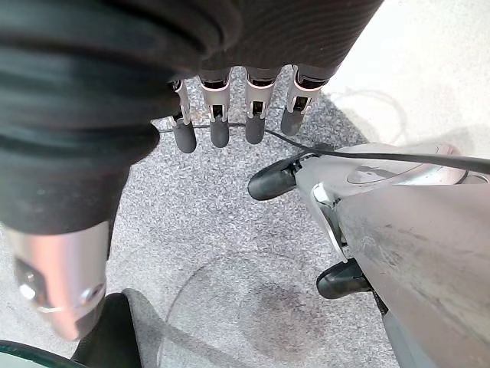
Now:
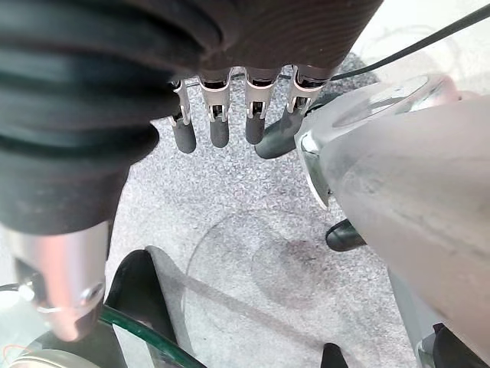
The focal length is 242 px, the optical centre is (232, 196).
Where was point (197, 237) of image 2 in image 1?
[182, 279]
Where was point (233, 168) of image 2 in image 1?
[225, 208]
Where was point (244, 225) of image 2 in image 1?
[233, 268]
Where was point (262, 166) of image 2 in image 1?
[254, 207]
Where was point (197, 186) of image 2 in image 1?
[186, 225]
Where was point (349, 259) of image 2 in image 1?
[339, 306]
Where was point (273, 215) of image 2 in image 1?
[264, 257]
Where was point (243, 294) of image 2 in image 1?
[228, 344]
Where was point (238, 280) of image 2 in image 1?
[223, 329]
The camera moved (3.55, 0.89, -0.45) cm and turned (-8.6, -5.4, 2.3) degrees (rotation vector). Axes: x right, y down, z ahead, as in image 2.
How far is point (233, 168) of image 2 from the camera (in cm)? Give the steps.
In image 1: (225, 208)
Lens distortion: small
With the camera's turn undone = (225, 208) rotated by (8.6, 5.4, -2.3) degrees = (248, 171)
Parallax in x = 248 - 233 = 15 px
Pixels from centre = 248 - 232 = 16 px
Depth = (focal length · move right - pixels from centre · move ahead) / parallax = (242 · 3.55 - 16 · (-0.45)) / 15 = (859.1 - (-7.2)) / 15 = 866.3 / 15 = 57.8 cm
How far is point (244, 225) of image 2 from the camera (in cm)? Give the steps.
In image 1: (233, 268)
Lens distortion: small
With the camera's turn undone = (233, 268) rotated by (8.6, 5.4, -2.3) degrees = (258, 230)
Parallax in x = 258 - 244 = 14 px
Pixels from centre = 258 - 232 = 26 px
Depth = (focal length · move right - pixels from centre · move ahead) / parallax = (242 · 3.55 - 26 · (-0.45)) / 14 = (859.1 - (-11.7)) / 14 = 870.8 / 14 = 62.2 cm
